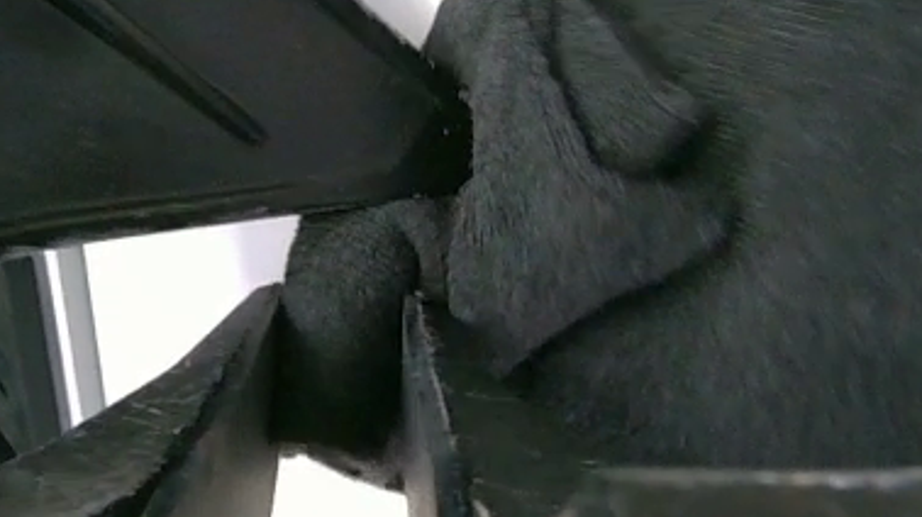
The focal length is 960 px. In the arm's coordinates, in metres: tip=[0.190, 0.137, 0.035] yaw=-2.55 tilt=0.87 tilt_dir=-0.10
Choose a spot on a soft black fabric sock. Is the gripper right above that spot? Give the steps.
Soft black fabric sock: pixel (798, 203)
Going straight down, the gripper lands at: (445, 260)
Error right in the picture ≈ 0.062 m
Error up in the picture ≈ 0.031 m
Picture right, in the arm's axes = (cos(yaw), sin(yaw)) = (cos(-2.55), sin(-2.55)) = (-0.830, -0.558)
Picture up, in the arm's axes = (-sin(yaw), cos(yaw)) = (0.558, -0.830)
Move = error right * picture right + error up * picture up = 0.062 * (-0.830, -0.558) + 0.031 * (0.558, -0.830) = (-0.034, -0.060) m
Goal = tip + move = (0.190, 0.137) + (-0.034, -0.060) = (0.156, 0.077) m
Distance to move = sqrt((-0.034)^2 + (-0.060)^2) = 0.069 m
Lined up (within 0.02 m)? 0.069 >= 0.02, so no
